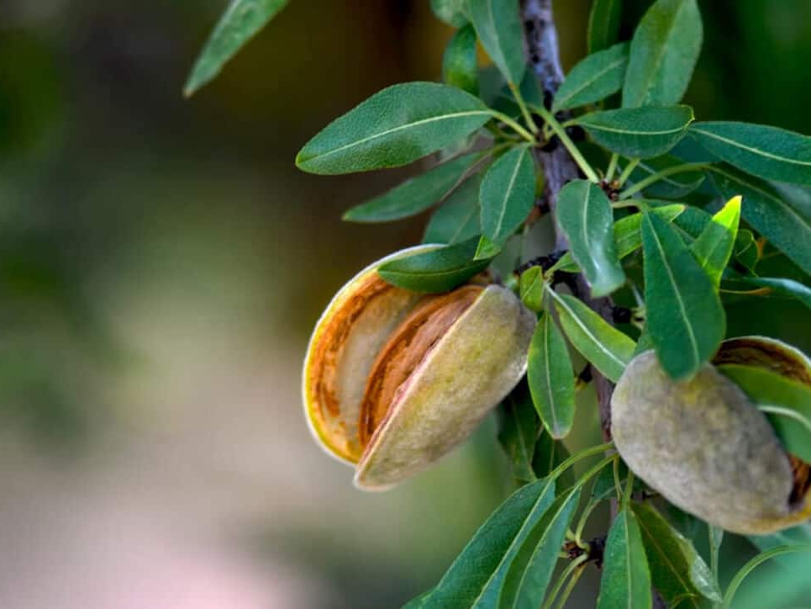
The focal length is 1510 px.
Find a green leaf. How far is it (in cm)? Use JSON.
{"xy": [393, 129], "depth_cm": 24.3}
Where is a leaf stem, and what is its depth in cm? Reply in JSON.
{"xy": [662, 176], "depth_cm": 25.8}
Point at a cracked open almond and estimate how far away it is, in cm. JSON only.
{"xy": [409, 371], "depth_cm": 25.7}
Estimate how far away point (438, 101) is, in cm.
25.0
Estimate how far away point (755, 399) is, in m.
0.21
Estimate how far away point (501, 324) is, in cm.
24.5
